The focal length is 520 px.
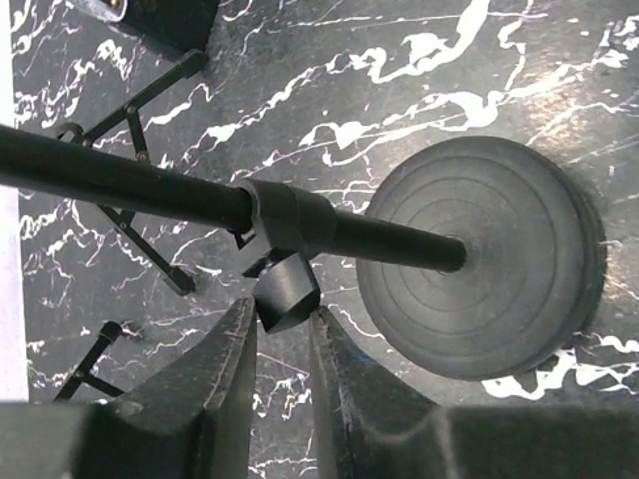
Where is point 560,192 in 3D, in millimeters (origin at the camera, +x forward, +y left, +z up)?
(224, -102, 20)

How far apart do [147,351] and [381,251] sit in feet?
0.95

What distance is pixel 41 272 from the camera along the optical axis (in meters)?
0.53

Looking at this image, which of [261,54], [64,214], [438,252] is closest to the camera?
[438,252]

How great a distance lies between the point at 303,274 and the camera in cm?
13.3

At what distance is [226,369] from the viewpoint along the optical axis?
0.09 metres

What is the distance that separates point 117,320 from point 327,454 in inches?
15.31

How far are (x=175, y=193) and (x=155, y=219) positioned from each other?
0.31m

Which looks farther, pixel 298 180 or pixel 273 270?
pixel 298 180

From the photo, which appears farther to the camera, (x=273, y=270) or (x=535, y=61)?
(x=535, y=61)

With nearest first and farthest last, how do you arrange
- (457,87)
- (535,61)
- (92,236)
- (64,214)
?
(535,61) < (457,87) < (92,236) < (64,214)

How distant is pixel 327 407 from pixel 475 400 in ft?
0.59

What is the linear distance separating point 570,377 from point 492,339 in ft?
0.12

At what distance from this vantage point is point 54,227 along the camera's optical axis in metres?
0.52

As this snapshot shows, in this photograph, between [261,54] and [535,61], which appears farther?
[261,54]

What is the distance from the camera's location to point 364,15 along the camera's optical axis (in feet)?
0.99

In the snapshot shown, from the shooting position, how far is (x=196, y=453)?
0.184 ft

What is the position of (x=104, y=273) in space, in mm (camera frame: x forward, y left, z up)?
(456, 196, -31)

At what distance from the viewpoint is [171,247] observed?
15.74 inches

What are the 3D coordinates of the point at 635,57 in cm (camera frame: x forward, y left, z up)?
(22.1, -13.1, 7.6)

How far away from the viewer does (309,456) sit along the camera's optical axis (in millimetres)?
309

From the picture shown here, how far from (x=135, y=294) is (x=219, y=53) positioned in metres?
0.21

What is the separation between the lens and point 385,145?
0.29 meters
